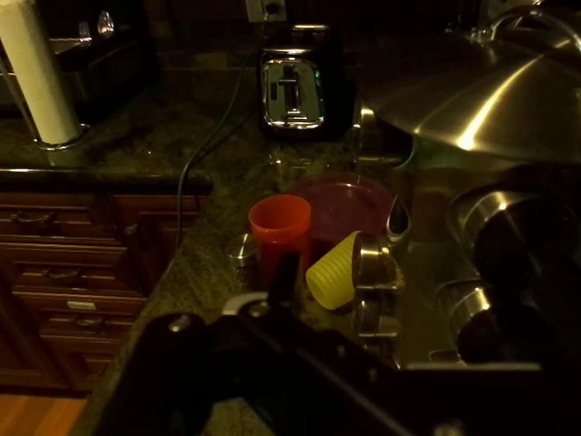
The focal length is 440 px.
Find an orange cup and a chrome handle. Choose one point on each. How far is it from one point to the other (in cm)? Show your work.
Orange cup: at (280, 214), depth ≈ 56.6 cm
Chrome handle: at (557, 19), depth ≈ 21.1 cm
Offset in the image plane ≈ 19.8 cm
Depth offset = 56.6 - 21.1 = 35.5 cm
Straight-line distance = √(offset in the image plane² + depth offset²) = √(19.8² + 35.5²) = 40.6 cm
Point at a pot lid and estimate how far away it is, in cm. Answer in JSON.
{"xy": [541, 95], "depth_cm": 18.9}
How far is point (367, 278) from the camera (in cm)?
33.7
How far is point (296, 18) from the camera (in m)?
1.276
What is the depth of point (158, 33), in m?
1.340
